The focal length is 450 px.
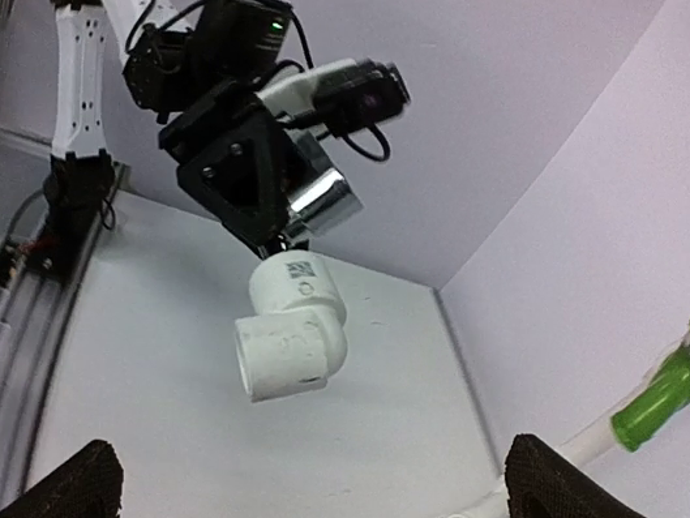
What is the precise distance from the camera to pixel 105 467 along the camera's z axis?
3.35 inches

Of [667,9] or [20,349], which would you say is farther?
[667,9]

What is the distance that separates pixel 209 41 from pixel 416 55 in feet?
1.616

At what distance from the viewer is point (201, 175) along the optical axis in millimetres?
243

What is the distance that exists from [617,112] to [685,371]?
0.778 meters

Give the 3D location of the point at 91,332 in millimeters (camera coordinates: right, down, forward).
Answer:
(-326, 98, 515)

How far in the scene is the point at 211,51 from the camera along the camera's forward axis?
290 millimetres

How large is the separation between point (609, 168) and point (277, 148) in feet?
2.445

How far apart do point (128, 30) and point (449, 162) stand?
0.649m

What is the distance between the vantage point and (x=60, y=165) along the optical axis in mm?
471

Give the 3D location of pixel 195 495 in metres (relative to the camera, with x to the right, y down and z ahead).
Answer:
(-0.165, 0.270, 0.442)

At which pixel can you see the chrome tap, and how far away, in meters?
(326, 198), 0.218 meters

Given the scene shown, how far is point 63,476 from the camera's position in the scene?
70mm

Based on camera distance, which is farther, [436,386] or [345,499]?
[436,386]

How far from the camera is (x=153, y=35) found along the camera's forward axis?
0.322 m

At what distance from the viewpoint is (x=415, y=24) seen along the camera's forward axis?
2.140ft

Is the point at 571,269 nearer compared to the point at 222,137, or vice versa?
the point at 222,137

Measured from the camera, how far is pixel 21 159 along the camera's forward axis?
625 millimetres
